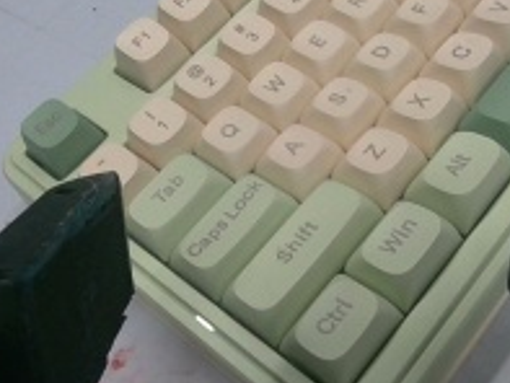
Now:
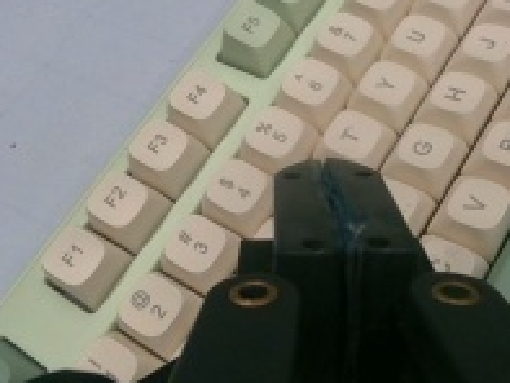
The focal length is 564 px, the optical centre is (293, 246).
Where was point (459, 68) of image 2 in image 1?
out of view
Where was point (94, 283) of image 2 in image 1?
[158, 63]
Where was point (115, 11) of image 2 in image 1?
out of view
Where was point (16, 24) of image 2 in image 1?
out of view
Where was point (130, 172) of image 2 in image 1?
out of view
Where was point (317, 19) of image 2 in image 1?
out of view
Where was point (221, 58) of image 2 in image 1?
out of view
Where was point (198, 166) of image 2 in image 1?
out of view
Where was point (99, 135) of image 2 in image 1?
hidden
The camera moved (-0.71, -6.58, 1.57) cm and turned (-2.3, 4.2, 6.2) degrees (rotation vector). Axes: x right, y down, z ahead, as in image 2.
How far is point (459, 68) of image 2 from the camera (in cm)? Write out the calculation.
Same point in image 1: out of view, so can't triangulate
Estimated depth: about 15.6 cm
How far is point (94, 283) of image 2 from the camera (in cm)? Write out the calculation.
Same point in image 1: (158, 63)
Lens distortion: small
With the camera's turn undone = (158, 63) rotated by (2.3, -4.2, -6.2) degrees = (90, 52)
Shift in y = 52 - 283 = -231 px
Pixels from centre = 52 - 246 = -194 px
Depth = (focal length * move down - pixels from centre * move ahead) / shift = (564 * (-6.58) - (-194) * 1.57) / (-231) = (-3711.12 - (-304.58)) / (-231) = -3406.54 / (-231) = 14.7 cm
